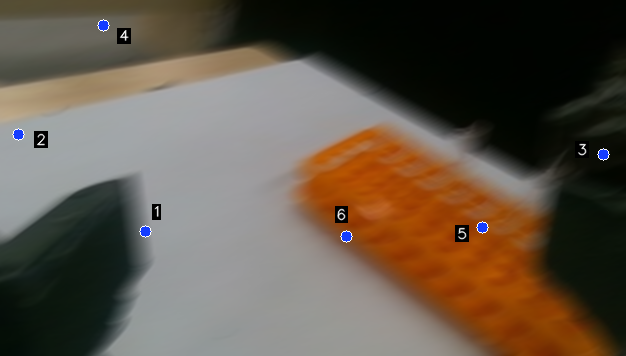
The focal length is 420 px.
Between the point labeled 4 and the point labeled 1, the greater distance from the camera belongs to the point labeled 4.
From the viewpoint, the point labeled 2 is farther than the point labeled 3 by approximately 15 centimetres.
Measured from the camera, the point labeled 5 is 34 centimetres away.
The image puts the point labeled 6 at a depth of 36 centimetres.
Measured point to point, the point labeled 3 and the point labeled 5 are 14 centimetres apart.
